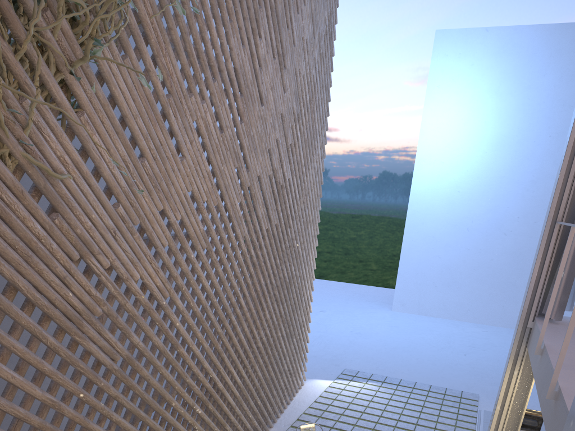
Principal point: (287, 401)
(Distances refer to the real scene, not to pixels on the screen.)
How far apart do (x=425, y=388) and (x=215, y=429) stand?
10.4 feet

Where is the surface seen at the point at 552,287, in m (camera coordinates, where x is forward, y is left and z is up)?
(2.43, -1.40, 0.60)

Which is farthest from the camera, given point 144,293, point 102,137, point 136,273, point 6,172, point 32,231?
point 144,293

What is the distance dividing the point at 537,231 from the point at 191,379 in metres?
7.46

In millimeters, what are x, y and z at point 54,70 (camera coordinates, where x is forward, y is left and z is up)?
(1292, 651, 924)

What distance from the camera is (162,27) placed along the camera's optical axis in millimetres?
1682

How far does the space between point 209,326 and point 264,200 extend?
999mm

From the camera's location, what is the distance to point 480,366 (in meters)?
6.17

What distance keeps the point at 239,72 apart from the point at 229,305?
1214mm

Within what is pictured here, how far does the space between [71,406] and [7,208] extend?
8.04 feet

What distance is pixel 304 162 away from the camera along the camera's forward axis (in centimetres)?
374

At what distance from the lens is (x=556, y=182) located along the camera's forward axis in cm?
232

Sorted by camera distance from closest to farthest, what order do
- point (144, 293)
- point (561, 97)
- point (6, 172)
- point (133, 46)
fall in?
point (6, 172) → point (144, 293) → point (133, 46) → point (561, 97)

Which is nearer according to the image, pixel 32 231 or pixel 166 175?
pixel 32 231

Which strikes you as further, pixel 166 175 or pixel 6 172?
pixel 166 175

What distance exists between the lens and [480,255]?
8.06 metres

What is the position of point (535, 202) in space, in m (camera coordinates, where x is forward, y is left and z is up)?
(7.48, -4.02, 3.22)

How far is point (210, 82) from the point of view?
208 cm

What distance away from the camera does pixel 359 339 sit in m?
6.99

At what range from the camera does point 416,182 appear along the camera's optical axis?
8.04m

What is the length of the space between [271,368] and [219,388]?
105 cm

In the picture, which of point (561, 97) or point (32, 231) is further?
point (561, 97)

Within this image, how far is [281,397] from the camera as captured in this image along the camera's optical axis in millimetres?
4308
